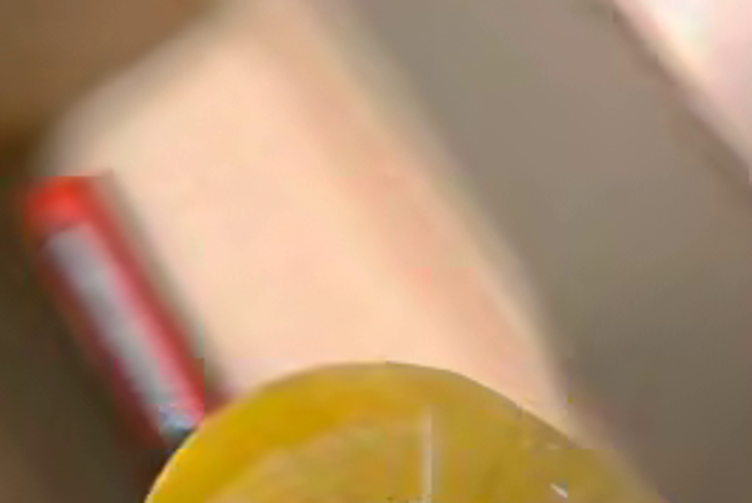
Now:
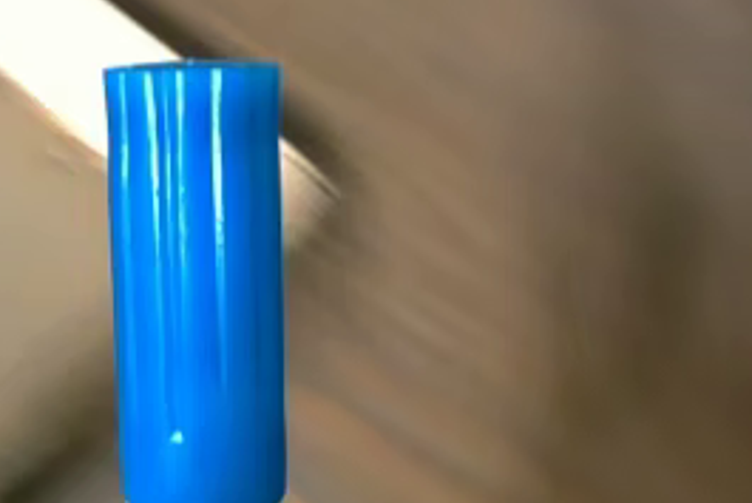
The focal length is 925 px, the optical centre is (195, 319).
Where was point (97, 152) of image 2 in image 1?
[724, 157]
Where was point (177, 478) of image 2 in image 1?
moved
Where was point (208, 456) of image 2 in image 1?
moved
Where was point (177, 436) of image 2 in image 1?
moved
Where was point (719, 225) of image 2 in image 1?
out of view
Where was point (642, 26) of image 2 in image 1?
out of view
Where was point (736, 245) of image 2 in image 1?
out of view
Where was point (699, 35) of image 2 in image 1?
out of view
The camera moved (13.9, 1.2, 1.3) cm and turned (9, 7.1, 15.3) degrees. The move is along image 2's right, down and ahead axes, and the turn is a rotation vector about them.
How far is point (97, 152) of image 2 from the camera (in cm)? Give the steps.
Same point in image 1: (724, 157)
Lens distortion: small
With the camera's turn undone = (724, 157) rotated by (-9, -7.1, -15.3) degrees = (535, 199)
Disparity in x = 535 − 97 = 438 px
Pixels from centre = 535 − 195 = 340 px
Depth = (focal length × move right − pixels from centre × move ahead) ÷ disparity = (925 × 13.9 − 340 × 1.3) ÷ 438 = (12857.5 − 442) ÷ 438 = 12415.5 ÷ 438 = 28.3 cm
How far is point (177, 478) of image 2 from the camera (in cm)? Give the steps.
Same point in image 1: it moved, so can't triangulate
Estimated depth ≈ 7.4 cm
